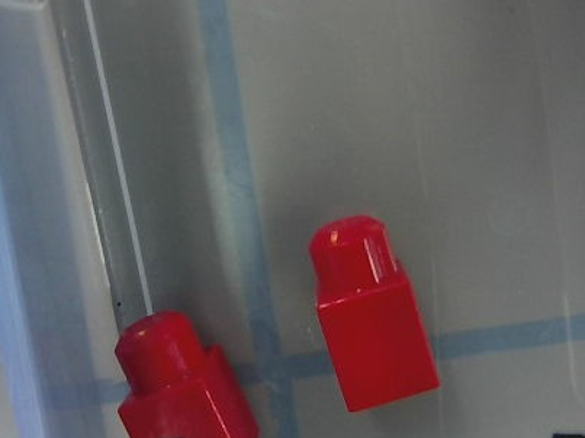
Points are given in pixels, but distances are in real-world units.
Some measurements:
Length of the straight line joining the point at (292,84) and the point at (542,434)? 16.1 cm.
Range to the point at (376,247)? 21.2 cm.
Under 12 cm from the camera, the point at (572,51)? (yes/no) No.
